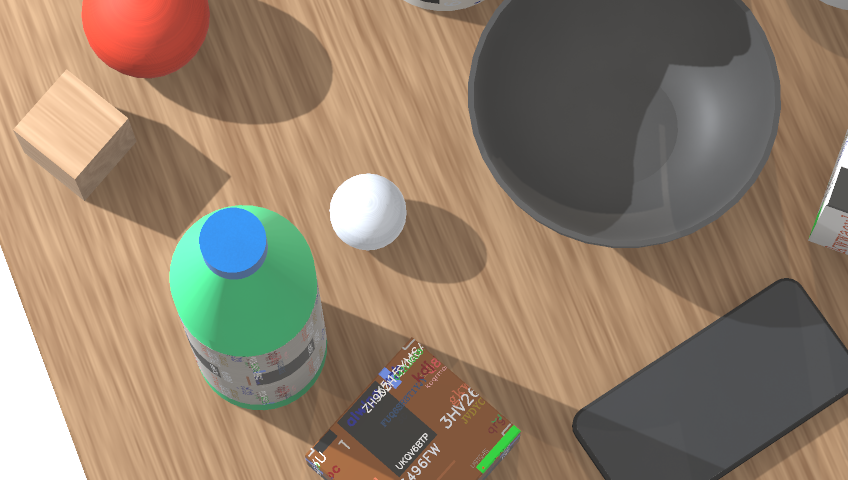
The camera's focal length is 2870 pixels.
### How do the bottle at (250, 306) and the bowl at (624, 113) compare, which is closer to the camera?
The bottle, I think.

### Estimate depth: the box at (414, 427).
Maybe 1.45 m.

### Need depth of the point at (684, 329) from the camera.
About 1.49 m from the camera.

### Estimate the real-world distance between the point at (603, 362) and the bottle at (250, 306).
Estimated: 0.25 m.

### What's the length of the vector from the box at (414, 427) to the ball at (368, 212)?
It comes to 0.11 m.

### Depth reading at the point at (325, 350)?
The camera is 1.48 m from the point at (325, 350).

